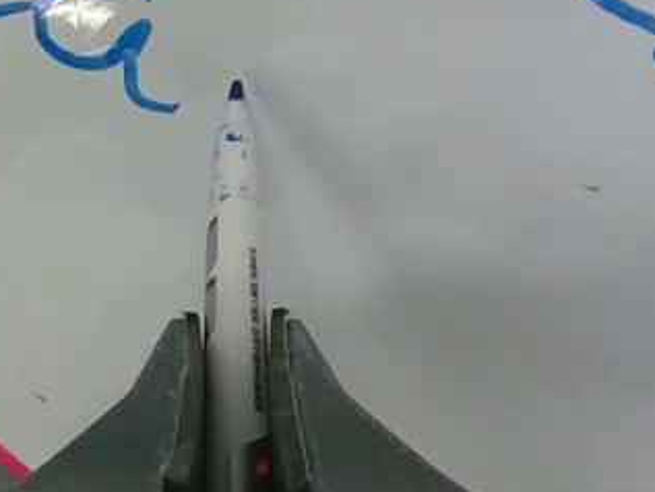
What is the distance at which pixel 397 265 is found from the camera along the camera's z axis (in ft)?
0.664

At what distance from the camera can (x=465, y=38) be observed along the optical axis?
17.1cm

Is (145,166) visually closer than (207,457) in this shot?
No

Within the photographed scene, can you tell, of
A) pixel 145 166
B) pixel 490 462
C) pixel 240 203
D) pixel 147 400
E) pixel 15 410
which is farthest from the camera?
pixel 15 410

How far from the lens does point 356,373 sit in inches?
8.74

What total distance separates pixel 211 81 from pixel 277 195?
0.029m

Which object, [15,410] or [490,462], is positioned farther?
[15,410]

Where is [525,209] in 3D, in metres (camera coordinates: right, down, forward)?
(0.040, -0.008, 0.189)

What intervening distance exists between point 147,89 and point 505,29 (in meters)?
0.075

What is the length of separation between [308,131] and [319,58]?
0.016 metres

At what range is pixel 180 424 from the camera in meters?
0.097

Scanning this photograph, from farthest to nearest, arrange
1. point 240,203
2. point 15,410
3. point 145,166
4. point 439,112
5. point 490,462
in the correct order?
point 15,410 → point 490,462 → point 145,166 → point 439,112 → point 240,203

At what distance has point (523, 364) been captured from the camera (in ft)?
0.691

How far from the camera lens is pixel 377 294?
0.208m

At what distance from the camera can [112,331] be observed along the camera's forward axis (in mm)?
231

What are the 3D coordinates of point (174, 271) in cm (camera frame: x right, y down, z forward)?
(-3.8, 0.6, 21.6)

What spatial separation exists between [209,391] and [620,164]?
0.324 ft

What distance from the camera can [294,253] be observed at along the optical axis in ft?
0.674

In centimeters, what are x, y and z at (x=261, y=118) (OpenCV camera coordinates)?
(-1.4, -2.7, 18.8)

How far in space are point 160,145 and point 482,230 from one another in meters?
0.073

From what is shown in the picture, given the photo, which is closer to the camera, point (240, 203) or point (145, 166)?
point (240, 203)

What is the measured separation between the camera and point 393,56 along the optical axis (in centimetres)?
17.6

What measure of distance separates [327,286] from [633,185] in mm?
70
